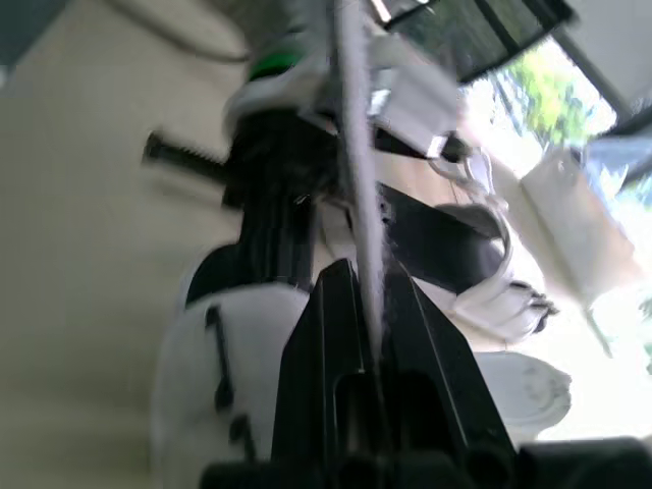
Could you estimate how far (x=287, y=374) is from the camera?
0.214ft

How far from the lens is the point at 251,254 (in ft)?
0.501

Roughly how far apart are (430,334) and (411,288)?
12mm

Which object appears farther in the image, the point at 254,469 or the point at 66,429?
the point at 66,429

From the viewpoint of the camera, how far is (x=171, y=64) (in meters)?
0.256

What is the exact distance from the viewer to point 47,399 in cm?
13.6

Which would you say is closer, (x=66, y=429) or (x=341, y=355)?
(x=341, y=355)

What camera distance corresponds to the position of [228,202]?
0.180 metres

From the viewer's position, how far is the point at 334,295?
7.6 cm

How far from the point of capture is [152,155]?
165 millimetres

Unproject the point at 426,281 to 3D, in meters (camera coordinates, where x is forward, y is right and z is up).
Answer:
(0.288, 0.072, -0.024)

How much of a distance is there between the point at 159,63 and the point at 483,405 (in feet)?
0.886

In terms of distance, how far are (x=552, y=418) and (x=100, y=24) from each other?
14.64 inches

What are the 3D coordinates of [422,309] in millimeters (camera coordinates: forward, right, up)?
(73, 17, -11)

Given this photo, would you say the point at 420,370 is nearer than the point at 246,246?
Yes

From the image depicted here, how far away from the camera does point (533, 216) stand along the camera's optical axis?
0.699 metres

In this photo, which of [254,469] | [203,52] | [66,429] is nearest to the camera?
[254,469]

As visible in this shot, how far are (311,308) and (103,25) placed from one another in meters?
0.252

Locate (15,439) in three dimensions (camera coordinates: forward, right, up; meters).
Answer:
(0.127, -0.101, -0.061)

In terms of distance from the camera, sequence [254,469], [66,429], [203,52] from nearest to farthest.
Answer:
[254,469] < [66,429] < [203,52]

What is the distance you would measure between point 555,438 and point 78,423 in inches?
14.25

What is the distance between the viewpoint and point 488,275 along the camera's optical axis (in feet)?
1.068

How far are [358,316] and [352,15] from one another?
6.9 centimetres
